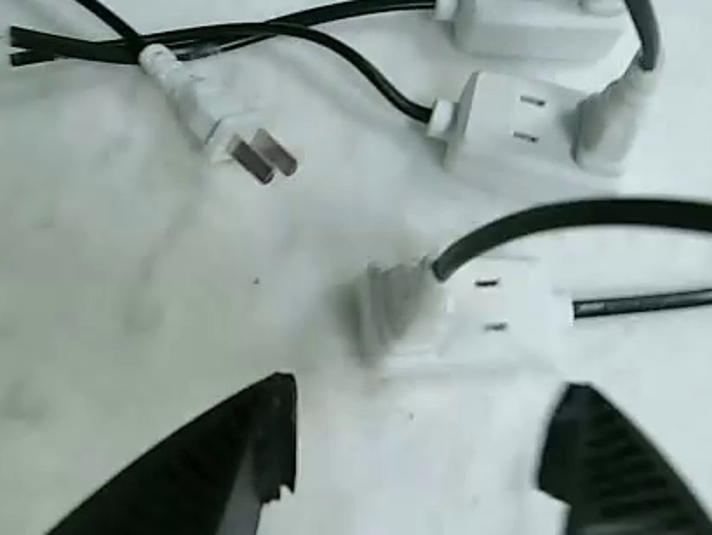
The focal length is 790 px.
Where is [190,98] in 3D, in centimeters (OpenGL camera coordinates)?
(-4.8, 4.9, -22.9)

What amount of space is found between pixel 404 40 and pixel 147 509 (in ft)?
0.587

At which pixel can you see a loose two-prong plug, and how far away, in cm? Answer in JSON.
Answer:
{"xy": [237, 136], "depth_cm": 22.7}

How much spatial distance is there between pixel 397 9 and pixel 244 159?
68mm

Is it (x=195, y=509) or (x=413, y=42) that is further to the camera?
(x=413, y=42)

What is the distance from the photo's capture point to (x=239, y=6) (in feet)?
0.791

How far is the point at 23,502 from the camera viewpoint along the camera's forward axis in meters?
0.197

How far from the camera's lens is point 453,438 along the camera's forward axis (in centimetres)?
20.9

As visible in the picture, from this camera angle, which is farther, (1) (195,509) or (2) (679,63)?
(2) (679,63)

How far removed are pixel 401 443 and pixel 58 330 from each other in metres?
0.096

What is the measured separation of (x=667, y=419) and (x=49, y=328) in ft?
0.549

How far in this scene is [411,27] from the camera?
0.243 meters

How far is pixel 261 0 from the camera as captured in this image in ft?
0.794

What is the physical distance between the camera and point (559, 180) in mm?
218

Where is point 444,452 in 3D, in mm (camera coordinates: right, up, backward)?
(23, -48, -208)

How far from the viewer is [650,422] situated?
0.215 metres

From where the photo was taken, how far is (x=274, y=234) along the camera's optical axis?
220 millimetres
